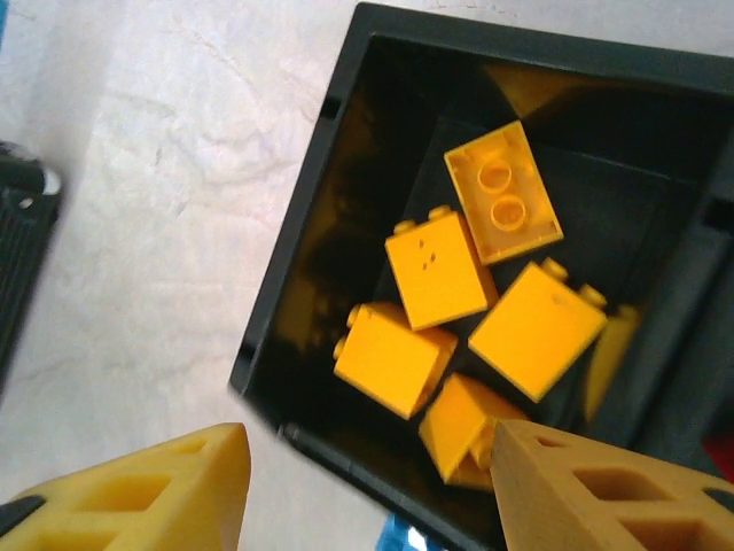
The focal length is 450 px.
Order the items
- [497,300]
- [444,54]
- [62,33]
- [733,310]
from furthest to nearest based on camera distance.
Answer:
1. [62,33]
2. [497,300]
3. [444,54]
4. [733,310]

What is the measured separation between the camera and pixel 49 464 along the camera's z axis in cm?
34.5

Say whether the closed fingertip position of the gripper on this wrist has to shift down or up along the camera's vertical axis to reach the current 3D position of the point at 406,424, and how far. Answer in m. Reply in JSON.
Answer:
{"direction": "down", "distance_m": 0.034}

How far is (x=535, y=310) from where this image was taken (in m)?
0.161

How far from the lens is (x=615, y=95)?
0.124m

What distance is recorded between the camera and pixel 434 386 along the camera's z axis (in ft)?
0.662

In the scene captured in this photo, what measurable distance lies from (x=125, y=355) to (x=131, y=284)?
0.162 ft

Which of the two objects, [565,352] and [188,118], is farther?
[188,118]

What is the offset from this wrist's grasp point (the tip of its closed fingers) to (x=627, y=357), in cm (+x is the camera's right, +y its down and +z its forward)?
(6.5, -1.5, 1.8)

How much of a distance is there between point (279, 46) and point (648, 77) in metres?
0.201

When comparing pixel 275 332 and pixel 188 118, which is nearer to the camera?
pixel 275 332

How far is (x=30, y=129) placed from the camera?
1.177 feet

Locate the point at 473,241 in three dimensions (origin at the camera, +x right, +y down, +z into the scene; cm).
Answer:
(4.5, -1.4, 18.0)

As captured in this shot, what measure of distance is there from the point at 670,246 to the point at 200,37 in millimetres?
282

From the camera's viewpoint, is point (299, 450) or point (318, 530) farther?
point (318, 530)

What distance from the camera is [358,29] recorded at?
144 mm

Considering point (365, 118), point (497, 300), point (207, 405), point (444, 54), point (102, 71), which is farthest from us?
point (102, 71)

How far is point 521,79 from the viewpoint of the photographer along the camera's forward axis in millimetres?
137

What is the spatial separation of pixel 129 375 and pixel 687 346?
31.4 centimetres

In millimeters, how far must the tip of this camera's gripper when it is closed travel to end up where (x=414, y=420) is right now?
125

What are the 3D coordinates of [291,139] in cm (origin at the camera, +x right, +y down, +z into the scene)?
(-3.9, -7.6, 24.9)

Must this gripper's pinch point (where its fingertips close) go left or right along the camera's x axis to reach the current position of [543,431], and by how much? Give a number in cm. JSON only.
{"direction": "right", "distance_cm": 3.2}

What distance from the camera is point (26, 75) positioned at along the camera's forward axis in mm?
361

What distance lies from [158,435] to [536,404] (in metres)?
0.237

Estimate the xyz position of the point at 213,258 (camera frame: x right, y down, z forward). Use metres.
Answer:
(-0.090, -0.011, 0.273)

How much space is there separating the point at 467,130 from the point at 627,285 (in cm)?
9.4

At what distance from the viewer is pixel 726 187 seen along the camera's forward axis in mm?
103
